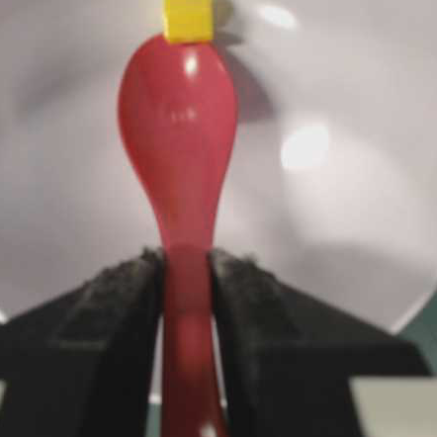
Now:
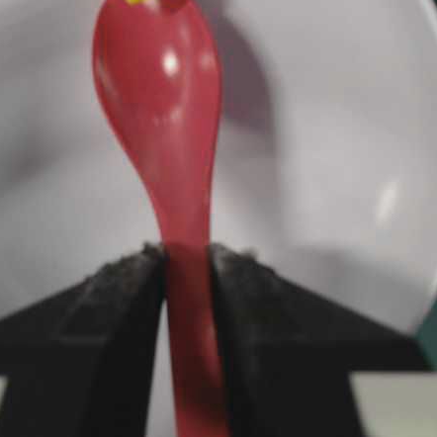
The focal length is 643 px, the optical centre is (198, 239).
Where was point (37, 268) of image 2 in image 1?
[68, 206]
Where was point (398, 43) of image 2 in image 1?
[436, 8]
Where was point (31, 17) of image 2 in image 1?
out of view
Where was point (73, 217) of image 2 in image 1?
[103, 156]
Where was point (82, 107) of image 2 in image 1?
[115, 48]
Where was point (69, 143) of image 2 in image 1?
[101, 84]
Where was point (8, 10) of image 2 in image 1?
out of view
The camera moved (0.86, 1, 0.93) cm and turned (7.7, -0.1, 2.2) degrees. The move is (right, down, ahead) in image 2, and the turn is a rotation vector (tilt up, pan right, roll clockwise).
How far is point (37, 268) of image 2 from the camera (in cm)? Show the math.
In image 1: (68, 206)
Lens distortion: small
With the camera's turn undone = (68, 206) rotated by (-7.7, 0.1, -2.2) degrees = (69, 298)
Shift in x = 69 − 37 = 32 px
Pixels from centre = 69 − 198 = -129 px
Depth = (focal length × move right − pixels from centre × move ahead) / shift = (643 × 0.86 − (-129) × 0.93) / 32 = (552.98 − (-119.97)) / 32 = 672.95 / 32 = 21.0 cm
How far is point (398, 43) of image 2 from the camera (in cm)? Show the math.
In image 1: (436, 8)
Lens distortion: small
With the camera's turn undone = (436, 8) rotated by (-7.7, 0.1, -2.2) degrees = (421, 93)
Shift in y = 93 − 43 = 50 px
Pixels from centre = 93 − 239 = -146 px
Depth = (focal length × move down − pixels from centre × move ahead) / shift = (643 × 1 − (-146) × 0.93) / 50 = (643 − (-135.78)) / 50 = 778.78 / 50 = 15.6 cm
